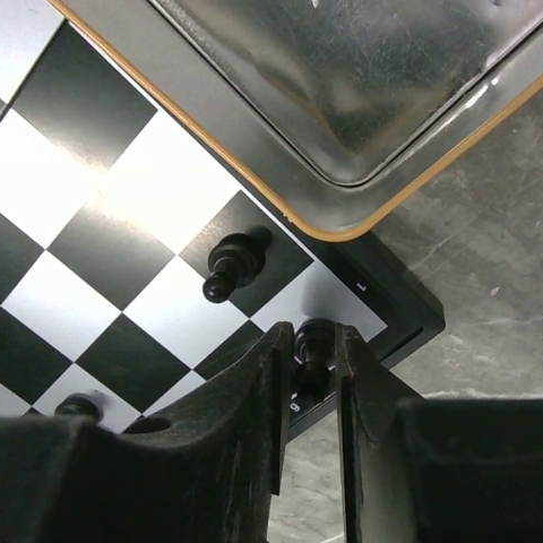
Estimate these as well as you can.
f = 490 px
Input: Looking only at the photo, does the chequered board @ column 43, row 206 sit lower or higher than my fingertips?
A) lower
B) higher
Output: B) higher
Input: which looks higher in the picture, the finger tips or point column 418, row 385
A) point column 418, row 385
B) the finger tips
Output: B) the finger tips
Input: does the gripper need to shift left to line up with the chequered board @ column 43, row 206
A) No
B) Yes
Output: B) Yes
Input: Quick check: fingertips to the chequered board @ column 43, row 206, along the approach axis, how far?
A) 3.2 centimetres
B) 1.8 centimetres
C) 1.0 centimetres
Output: A) 3.2 centimetres
